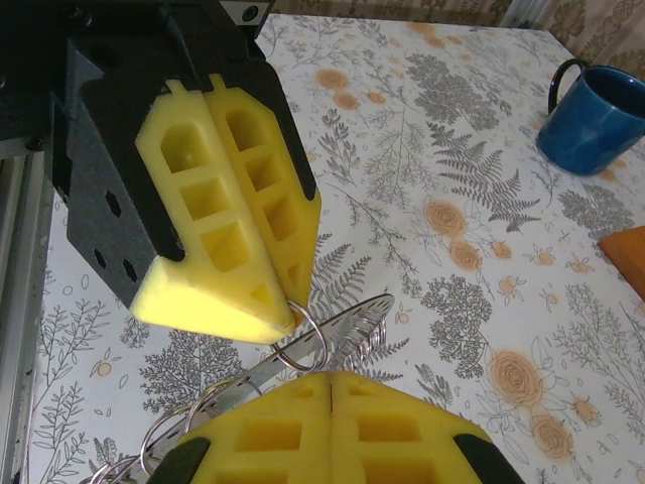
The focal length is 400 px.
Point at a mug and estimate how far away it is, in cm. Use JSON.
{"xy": [597, 121], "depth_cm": 38.6}
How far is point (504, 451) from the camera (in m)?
0.255
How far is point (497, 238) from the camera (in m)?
0.362
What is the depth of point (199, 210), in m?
0.092
